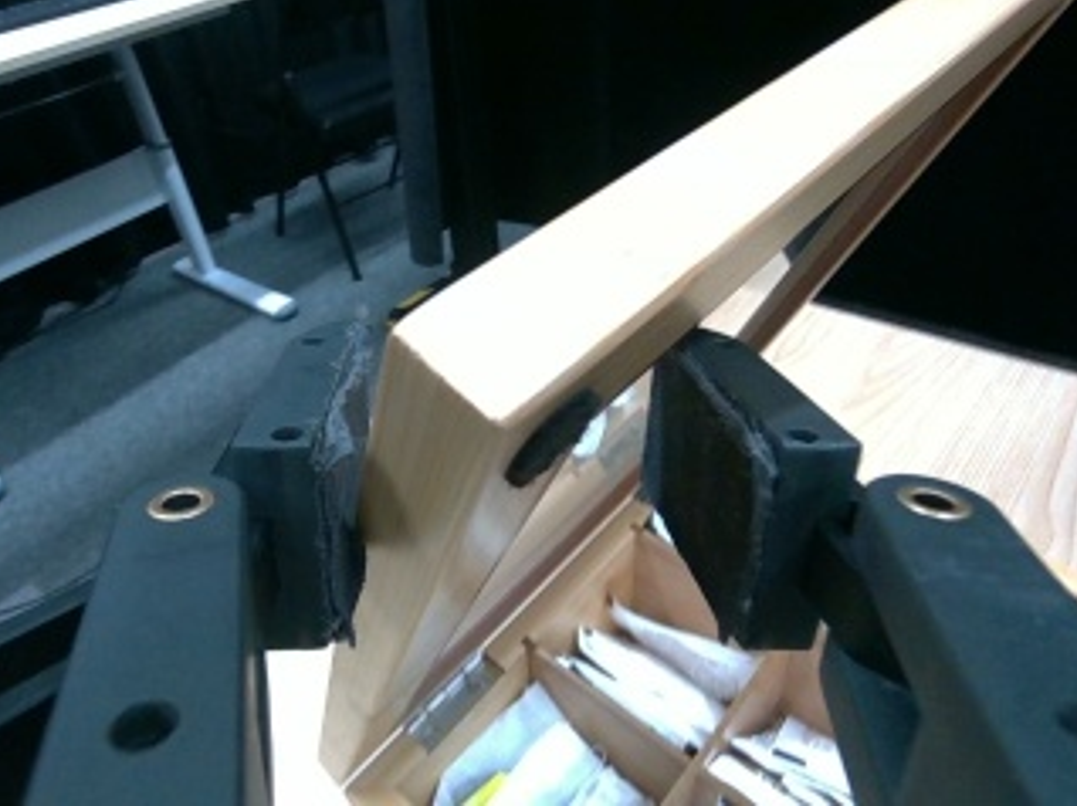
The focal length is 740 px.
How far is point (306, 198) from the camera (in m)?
2.439
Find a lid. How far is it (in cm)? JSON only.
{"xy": [553, 326], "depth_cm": 7.2}
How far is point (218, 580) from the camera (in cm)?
6.4
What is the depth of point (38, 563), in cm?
133.7
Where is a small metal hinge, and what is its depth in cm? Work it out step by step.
Location: (431, 723)
Endpoints: (418, 738), (492, 664)
Apparent size = sqrt((492 - 418)**2 + (738 - 664)**2) = 105 px
True size ~ 3.6 cm
Distance = focal length * true size / apparent size = 740 * 3.6 / 105 = 25.4 cm
